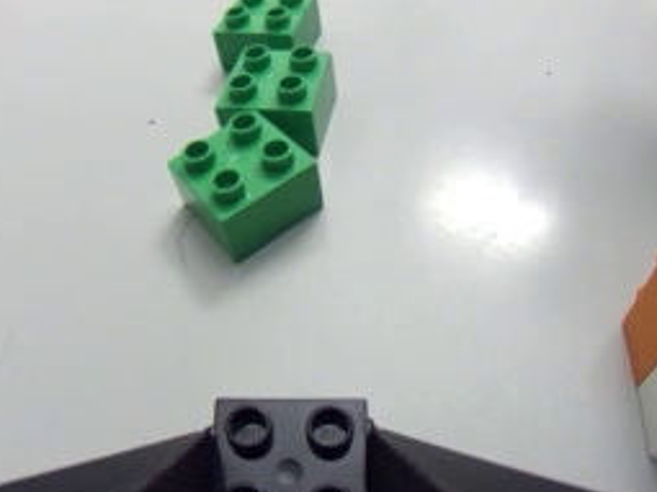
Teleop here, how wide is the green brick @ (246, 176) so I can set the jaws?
About 3 cm.
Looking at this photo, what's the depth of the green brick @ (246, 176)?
About 16 cm.
